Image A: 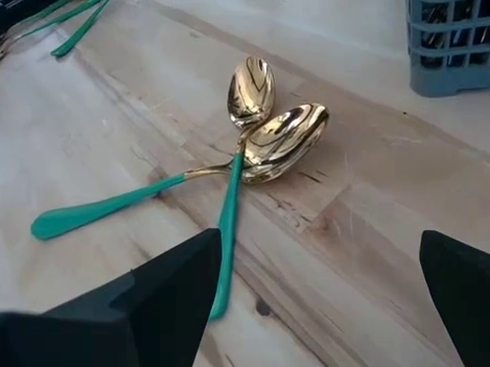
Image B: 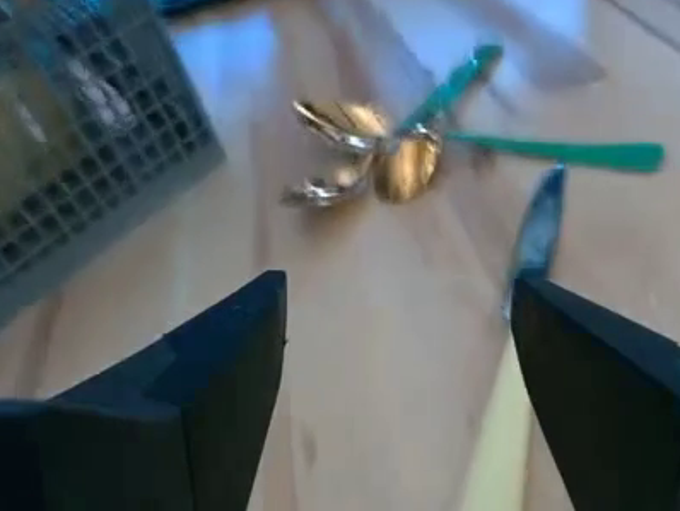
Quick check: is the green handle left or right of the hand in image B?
right
